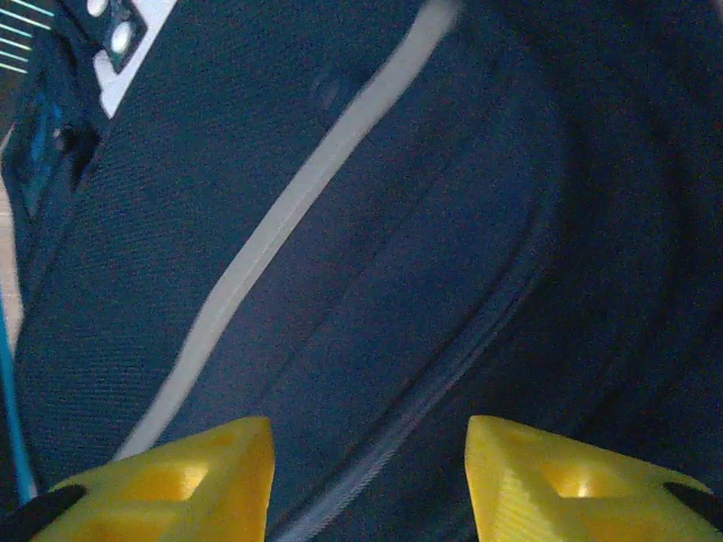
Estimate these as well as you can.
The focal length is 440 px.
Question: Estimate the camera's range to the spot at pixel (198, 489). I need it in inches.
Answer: ~2.5 inches.

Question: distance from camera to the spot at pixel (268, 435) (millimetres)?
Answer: ~91 millimetres.

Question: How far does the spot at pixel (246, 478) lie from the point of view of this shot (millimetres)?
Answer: ~77 millimetres.

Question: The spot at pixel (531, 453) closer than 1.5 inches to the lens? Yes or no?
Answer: No.

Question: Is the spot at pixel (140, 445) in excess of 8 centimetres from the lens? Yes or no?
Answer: Yes.

